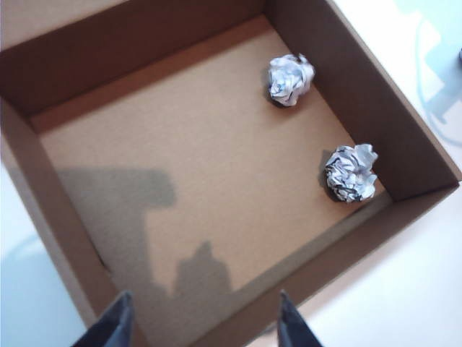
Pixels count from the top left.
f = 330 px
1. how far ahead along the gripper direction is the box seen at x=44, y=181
The box seen at x=44, y=181 lies ahead of the gripper tips, along the gripper axis, by 9.4 cm.
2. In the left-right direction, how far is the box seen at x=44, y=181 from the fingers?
The left-right offset of the box seen at x=44, y=181 with respect to the end effector is 10.0 cm left.
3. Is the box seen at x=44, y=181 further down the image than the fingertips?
No.
